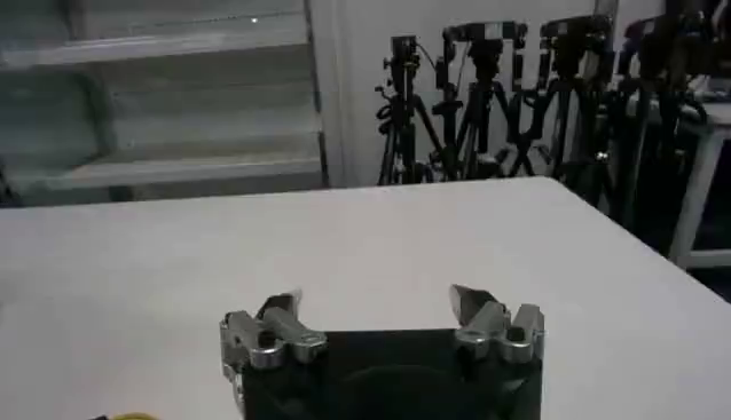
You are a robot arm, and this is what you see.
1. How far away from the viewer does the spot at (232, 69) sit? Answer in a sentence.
The scene depth at the spot at (232, 69) is 1412 millimetres.
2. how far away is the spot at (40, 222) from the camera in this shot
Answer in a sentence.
As far as I can tell, the spot at (40, 222) is 674 millimetres from the camera.
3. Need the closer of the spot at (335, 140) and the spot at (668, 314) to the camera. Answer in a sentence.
Of the spot at (335, 140) and the spot at (668, 314), nearest the camera position is the spot at (668, 314).
